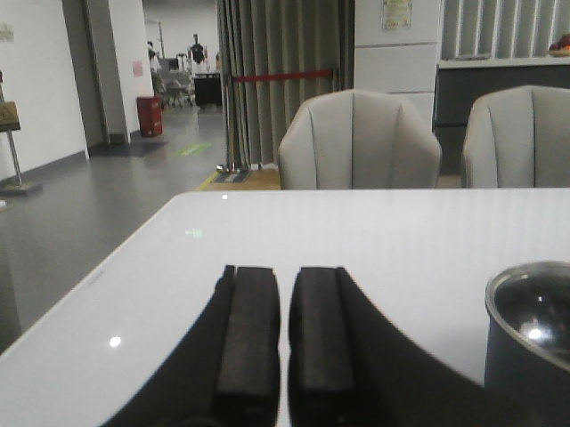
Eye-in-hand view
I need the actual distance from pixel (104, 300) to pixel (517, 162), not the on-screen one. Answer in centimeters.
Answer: Around 116.8 cm, point to point.
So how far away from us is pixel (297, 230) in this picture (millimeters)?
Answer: It's about 720 mm away.
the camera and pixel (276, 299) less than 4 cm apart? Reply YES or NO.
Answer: NO.
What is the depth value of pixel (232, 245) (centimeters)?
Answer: I'd estimate 66.9 cm.
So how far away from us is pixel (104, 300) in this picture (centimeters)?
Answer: Looks like 49.8 cm.
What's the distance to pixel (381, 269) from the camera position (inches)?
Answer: Its depth is about 22.8 in.
